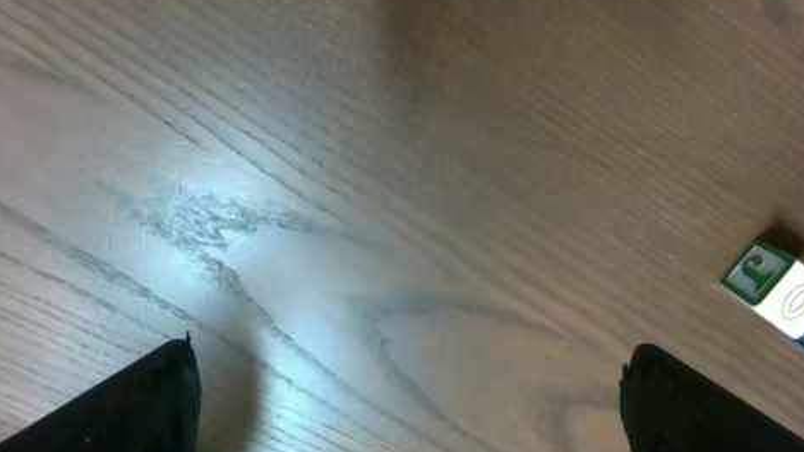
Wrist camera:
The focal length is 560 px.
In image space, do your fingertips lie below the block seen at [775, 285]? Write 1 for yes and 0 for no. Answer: 1.
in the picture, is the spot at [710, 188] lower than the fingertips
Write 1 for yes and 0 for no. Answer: 0.
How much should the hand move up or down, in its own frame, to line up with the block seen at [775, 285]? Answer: Move the gripper 8.8 cm down.
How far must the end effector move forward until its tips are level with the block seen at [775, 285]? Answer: About 13.9 cm along the axis.
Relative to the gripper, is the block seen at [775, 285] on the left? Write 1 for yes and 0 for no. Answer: 0
